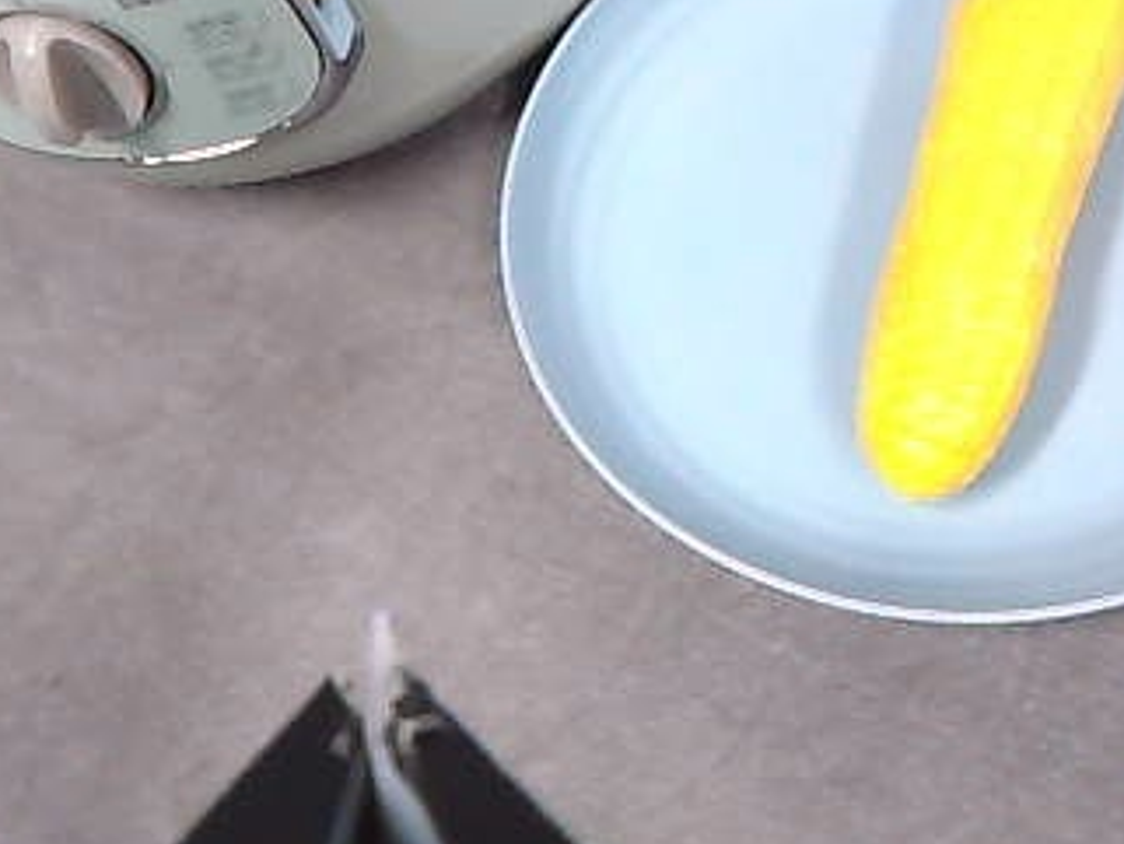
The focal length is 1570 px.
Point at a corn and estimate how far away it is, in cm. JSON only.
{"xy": [1010, 204], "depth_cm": 33.0}
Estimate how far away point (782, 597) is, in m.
0.35
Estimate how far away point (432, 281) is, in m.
0.41
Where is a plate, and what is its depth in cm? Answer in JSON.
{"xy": [698, 243], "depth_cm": 38.4}
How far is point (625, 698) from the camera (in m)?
0.35
